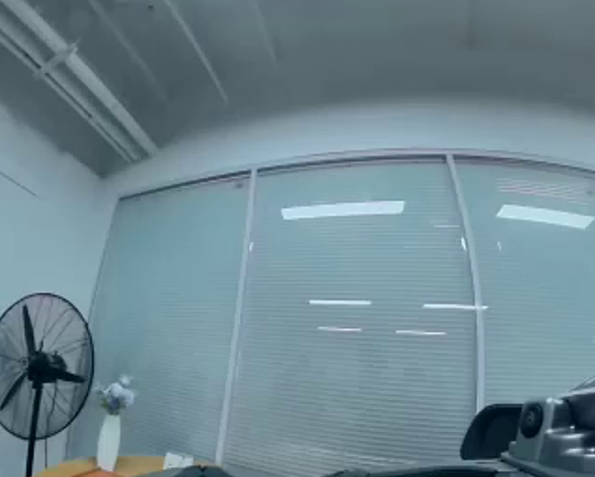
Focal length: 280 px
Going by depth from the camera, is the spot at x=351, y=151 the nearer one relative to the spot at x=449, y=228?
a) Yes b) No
b
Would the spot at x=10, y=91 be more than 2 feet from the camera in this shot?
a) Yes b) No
a
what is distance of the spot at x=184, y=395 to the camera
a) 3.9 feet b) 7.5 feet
a
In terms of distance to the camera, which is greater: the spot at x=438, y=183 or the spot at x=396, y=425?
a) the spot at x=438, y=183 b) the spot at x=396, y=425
a
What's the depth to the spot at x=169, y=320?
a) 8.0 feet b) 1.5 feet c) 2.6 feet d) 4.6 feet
d
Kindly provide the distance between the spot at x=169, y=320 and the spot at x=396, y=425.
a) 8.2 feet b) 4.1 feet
b
